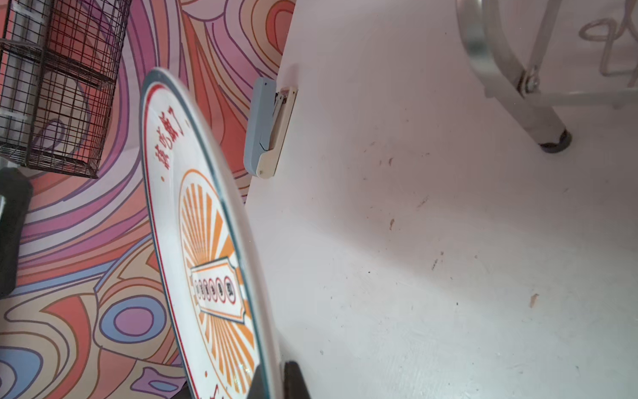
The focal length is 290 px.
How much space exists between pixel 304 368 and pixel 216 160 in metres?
0.350

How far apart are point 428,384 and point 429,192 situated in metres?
0.156

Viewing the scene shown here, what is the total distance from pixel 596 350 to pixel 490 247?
3.01 inches

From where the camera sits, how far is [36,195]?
38.8cm

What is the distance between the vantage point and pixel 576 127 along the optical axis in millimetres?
225

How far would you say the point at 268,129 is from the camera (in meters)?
0.471

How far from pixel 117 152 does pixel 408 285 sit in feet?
1.607

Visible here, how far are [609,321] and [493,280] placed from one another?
5.8 centimetres

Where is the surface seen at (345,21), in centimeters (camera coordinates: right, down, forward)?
(3.3, -23.6, 43.3)

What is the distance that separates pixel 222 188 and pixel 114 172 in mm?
512

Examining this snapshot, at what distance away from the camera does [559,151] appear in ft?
0.748

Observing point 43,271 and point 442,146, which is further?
point 43,271

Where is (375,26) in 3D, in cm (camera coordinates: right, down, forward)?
(6.6, -20.2, 38.5)

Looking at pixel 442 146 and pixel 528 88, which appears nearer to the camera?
pixel 528 88

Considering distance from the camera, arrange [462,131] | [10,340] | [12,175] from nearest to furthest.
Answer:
[12,175], [462,131], [10,340]

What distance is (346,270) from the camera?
0.337 meters

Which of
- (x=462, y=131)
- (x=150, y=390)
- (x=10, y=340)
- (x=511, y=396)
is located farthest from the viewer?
(x=150, y=390)

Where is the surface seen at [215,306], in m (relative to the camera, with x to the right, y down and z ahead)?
(-0.053, 0.051, 0.136)

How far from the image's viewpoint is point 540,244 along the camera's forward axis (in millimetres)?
224

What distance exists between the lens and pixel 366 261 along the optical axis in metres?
0.321

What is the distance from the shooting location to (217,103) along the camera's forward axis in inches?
21.58

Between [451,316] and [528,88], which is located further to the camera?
[451,316]

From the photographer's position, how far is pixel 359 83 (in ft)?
1.269
